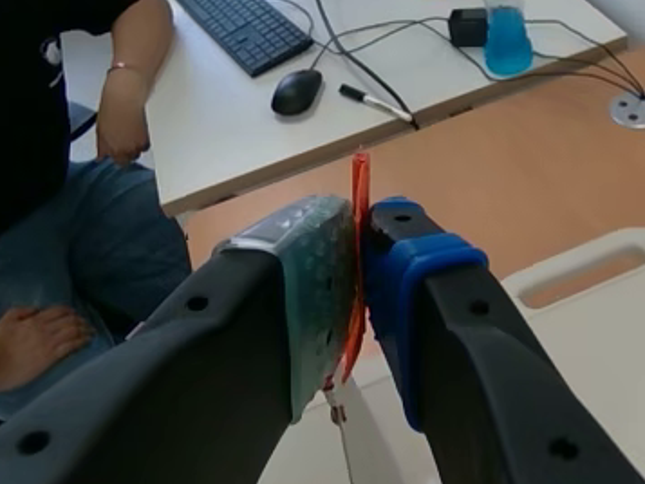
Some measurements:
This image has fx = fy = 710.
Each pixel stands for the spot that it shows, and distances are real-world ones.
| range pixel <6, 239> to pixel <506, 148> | 74.0 cm. |
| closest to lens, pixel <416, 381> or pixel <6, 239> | Pixel <416, 381>. |
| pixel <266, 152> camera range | 98.0 cm. |
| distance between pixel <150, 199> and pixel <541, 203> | 70.8 cm. |
